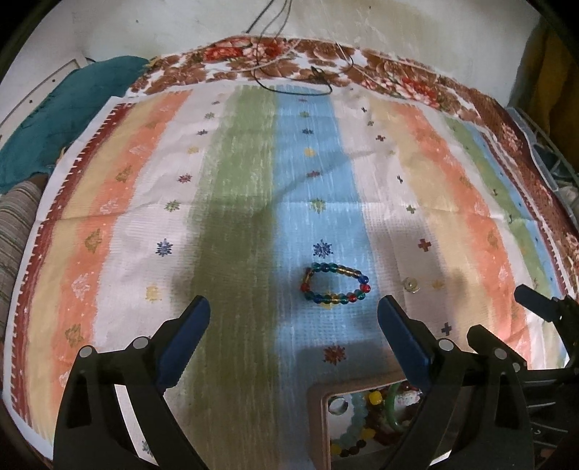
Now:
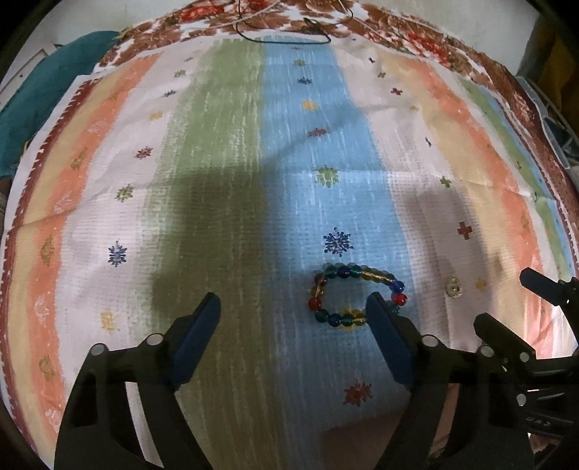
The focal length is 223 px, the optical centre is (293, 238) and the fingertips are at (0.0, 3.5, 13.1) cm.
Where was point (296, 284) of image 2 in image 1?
[293, 275]
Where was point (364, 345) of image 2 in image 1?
[339, 318]
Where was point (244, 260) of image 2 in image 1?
[258, 258]
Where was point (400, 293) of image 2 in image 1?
[366, 284]
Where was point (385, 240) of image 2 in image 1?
[357, 249]
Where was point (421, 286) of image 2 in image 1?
[383, 281]
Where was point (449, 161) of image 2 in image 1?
[417, 193]
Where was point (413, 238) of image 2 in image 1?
[378, 248]
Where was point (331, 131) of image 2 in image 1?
[323, 173]
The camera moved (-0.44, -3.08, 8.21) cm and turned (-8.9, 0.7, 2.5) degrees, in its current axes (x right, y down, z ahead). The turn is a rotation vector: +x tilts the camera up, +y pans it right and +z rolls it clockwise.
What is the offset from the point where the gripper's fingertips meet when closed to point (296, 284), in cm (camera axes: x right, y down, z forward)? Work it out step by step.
Match in image 1: (293, 275)
Lens distortion: small
Corrected for the turn = (293, 275) rotated by (8.9, -0.7, -2.5) degrees = (291, 240)
Disparity in y = 240 - 284 = -44 px
Pixels from centre = 240 - 238 = 2 px
Depth = (focal length * move down - pixels from centre * move ahead) / disparity = (223 * (-3.08) - 2 * 8.21) / (-44) = (-686.84 - 16.42) / (-44) = -703.26 / (-44) = 16.0 cm
Right of the camera = (x - centre x) * depth / focal length = (296 - 293) * 16.0 / 223 = 0.2 cm
Down from the camera = (y - centre y) * depth / focal length = (284 - 238) * 16.0 / 223 = 3.3 cm
From the fingertips = (right, down, depth) - fingertips = (0.2, 3.3, 16.0) - (0.0, 3.5, 13.1) = (0.2, -0.2, 2.9) cm
Is that point where the fingertips would close? no
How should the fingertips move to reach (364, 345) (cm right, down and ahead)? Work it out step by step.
Match in image 1: (339, 318)
Lens distortion: too large to triangulate
Estimated depth ~ 13.9 cm
Right of the camera ~ 5.0 cm
Down from the camera ~ 7.6 cm
From the fingertips = (right, down, depth) - fingertips = (5.0, 7.6, 13.9) - (0.0, 3.5, 13.1) = (5.0, 4.1, 0.8) cm
Is that point where the fingertips would close? no
